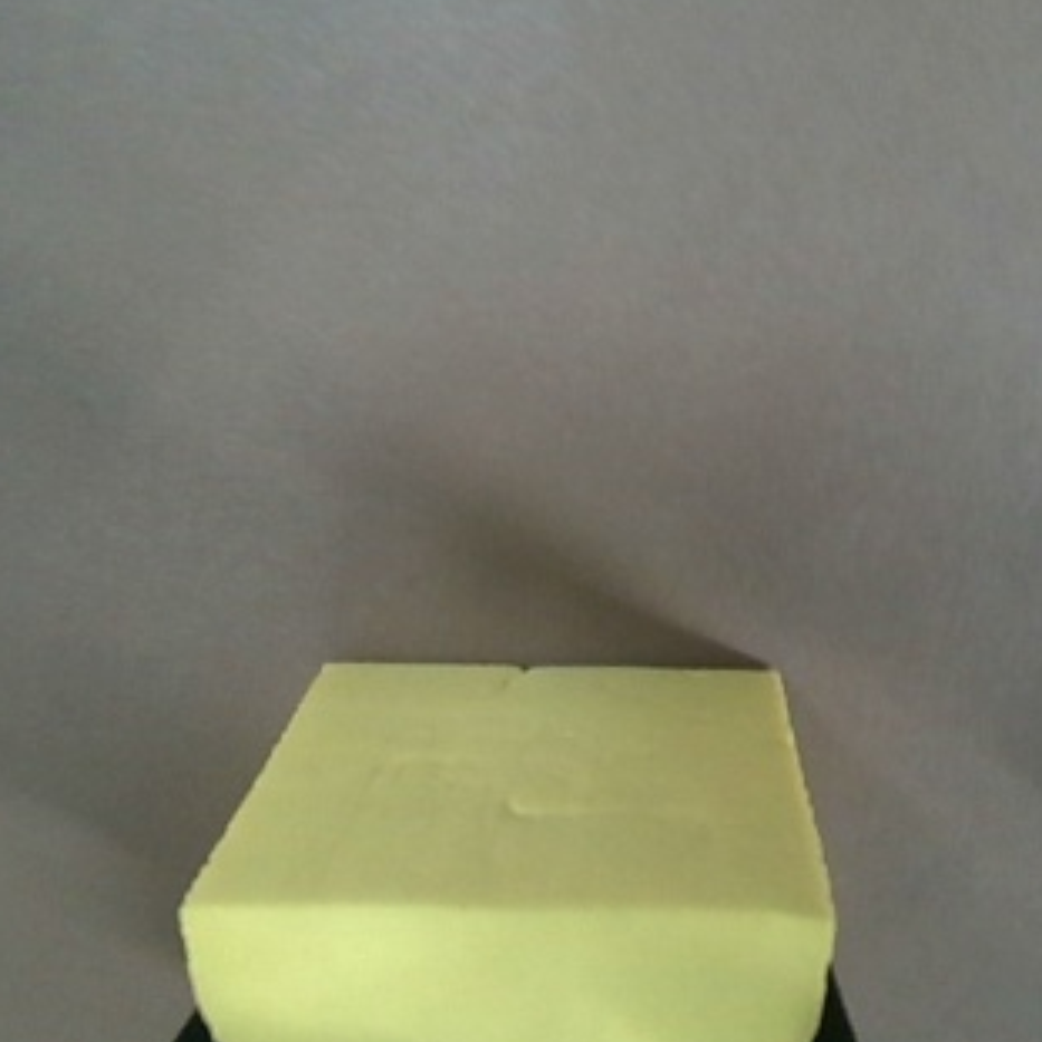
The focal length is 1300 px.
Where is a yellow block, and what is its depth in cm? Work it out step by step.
Position in the image: (507, 923)
Endpoints: (206, 1011), (815, 1011)
Apparent size = 815 - 206 = 609 px
True size ≈ 6.0 cm
Distance from the camera = focal length × true size / apparent size = 1300 × 6.0 / 609 = 12.8 cm
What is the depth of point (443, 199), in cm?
16.1
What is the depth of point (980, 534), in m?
0.172
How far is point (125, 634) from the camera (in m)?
0.180
